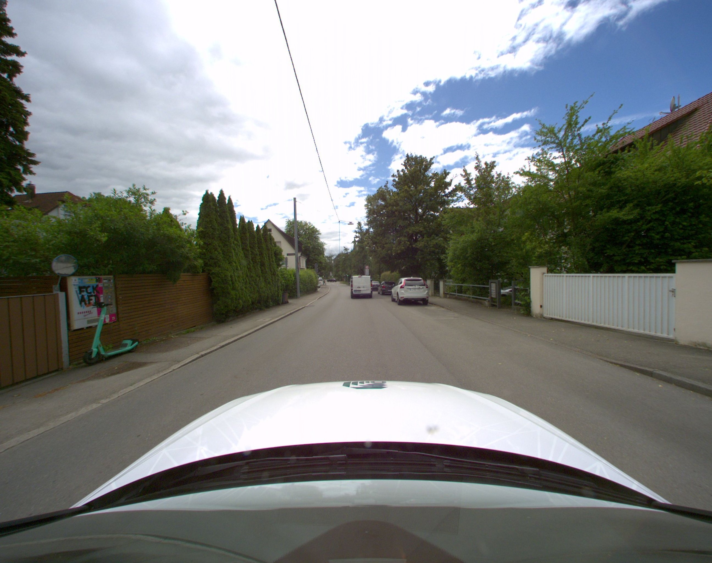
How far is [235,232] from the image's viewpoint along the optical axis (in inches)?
465

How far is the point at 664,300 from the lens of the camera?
5.74 m

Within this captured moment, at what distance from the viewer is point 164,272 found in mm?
7664

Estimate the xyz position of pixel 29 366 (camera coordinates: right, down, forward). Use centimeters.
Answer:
(-551, 142, 443)

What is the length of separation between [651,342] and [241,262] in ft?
43.1

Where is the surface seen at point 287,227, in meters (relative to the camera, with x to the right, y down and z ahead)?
(-17.12, -12.06, 62.02)

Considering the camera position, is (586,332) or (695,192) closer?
(586,332)

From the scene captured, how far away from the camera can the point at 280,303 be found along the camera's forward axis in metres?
18.0

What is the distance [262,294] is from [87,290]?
8803mm

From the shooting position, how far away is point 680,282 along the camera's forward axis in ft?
17.5

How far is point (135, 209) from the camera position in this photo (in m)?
6.32

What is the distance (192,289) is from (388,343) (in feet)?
23.5

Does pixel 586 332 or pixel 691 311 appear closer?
pixel 691 311

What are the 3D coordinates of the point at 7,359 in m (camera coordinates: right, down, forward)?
(-5.52, 1.23, 4.16)

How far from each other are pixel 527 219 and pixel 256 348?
12071 millimetres

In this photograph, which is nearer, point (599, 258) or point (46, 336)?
point (46, 336)

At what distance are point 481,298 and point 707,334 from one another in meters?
10.1

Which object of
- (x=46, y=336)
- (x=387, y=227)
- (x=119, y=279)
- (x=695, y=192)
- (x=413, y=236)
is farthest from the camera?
(x=387, y=227)

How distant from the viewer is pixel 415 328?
8435 mm

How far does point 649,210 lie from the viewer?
9.62m

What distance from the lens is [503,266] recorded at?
44.9ft

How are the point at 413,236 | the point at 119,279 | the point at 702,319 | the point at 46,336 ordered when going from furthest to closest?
the point at 413,236
the point at 119,279
the point at 702,319
the point at 46,336

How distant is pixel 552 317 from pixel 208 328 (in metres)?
11.8
